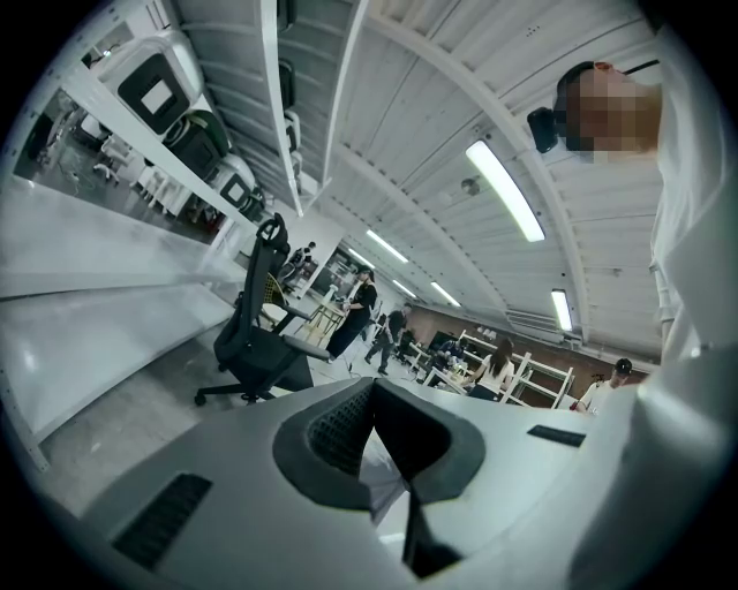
- point (359, 244)/point (471, 242) farther from lens: point (359, 244)
- depth of point (281, 150): 0.68 m
- point (325, 242) distance from lens: 4.60 m
- nearer to lens (point (318, 254) / point (371, 136)): point (371, 136)
